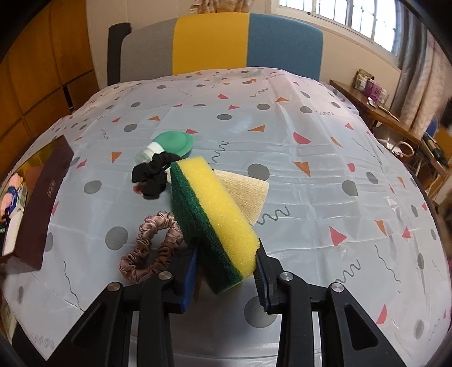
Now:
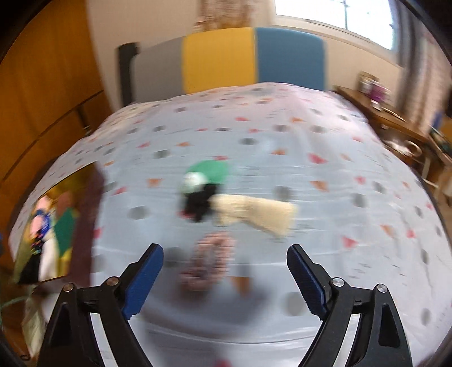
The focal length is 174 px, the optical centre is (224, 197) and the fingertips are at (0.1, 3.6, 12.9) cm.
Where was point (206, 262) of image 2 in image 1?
[151, 246]
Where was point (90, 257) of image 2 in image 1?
[46, 234]
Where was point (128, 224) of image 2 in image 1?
[81, 199]
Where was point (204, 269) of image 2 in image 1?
[147, 256]
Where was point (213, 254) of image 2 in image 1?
[161, 237]
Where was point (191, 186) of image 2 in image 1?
[143, 156]
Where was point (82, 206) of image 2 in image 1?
[43, 181]
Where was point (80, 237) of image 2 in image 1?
[32, 213]
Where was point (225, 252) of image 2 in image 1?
[174, 236]
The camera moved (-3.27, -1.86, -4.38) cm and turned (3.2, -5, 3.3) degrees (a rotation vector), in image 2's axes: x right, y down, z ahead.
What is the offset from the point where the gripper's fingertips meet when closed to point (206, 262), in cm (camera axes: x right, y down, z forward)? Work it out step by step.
Same point in image 1: (151, 246)
Lens distortion: too large to triangulate
Estimated depth ≈ 19.6 cm
Right of the camera ≈ -2.2 cm
Down from the camera ≈ 7.7 cm
From the fingertips = (right, down, depth) - fingertips = (-2.2, 7.7, 19.6) - (0.1, 3.6, 12.9) = (-2.3, 4.1, 6.7) cm
Would closing now pinch that exact spot? no
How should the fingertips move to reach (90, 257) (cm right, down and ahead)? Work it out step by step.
Same point in image 1: (46, 234)
Lens distortion: too large to triangulate
Estimated depth ≈ 20.3 cm
Right of the camera ≈ -21.4 cm
Down from the camera ≈ 9.5 cm
From the fingertips = (right, down, depth) - fingertips = (-21.4, 9.5, 20.3) - (0.1, 3.6, 12.9) = (-21.5, 5.9, 7.4) cm
Would closing now pinch that exact spot? no
